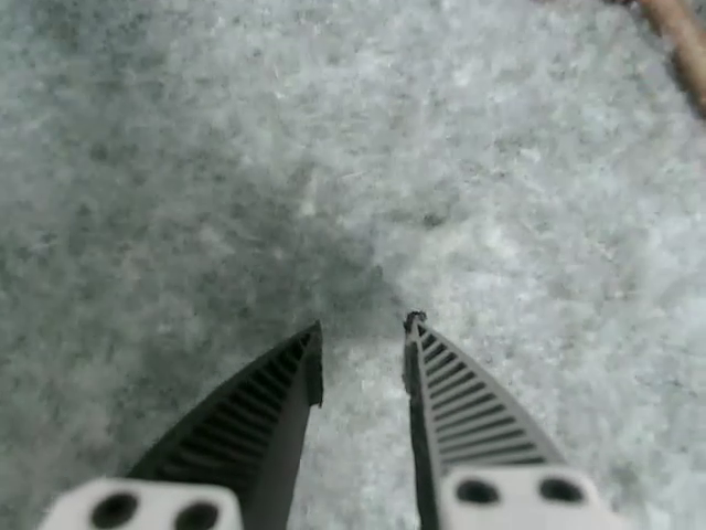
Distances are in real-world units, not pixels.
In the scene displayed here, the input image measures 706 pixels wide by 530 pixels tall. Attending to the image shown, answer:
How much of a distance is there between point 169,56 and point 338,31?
1.92 inches

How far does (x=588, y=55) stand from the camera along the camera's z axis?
0.498 ft

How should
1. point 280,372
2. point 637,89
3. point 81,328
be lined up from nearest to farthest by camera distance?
point 280,372 < point 81,328 < point 637,89

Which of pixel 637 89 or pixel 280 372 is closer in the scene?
pixel 280 372

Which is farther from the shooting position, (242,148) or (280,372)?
(242,148)

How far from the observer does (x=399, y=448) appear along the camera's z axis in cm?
13.8

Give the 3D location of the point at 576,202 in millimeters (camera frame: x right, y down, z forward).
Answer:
(66, -19, 148)

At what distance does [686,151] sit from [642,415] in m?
0.080

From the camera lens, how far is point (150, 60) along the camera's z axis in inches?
5.52

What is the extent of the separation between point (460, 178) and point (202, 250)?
0.252 ft

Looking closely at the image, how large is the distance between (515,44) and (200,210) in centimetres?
10.6

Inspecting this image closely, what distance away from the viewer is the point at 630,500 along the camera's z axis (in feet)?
0.461

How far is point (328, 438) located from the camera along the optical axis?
0.449ft

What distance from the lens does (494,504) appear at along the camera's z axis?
7.2 cm

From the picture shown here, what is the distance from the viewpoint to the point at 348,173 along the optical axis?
14.4 centimetres

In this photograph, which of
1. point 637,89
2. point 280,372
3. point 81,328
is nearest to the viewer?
point 280,372

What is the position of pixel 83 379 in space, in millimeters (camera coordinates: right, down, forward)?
(-70, 30, 130)

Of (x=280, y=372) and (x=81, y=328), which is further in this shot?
(x=81, y=328)

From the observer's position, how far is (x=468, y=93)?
149 mm

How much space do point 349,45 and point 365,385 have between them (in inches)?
3.88

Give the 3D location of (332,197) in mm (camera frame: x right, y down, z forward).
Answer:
(-6, -20, 142)

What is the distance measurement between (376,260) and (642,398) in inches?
3.39

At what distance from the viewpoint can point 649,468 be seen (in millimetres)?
142
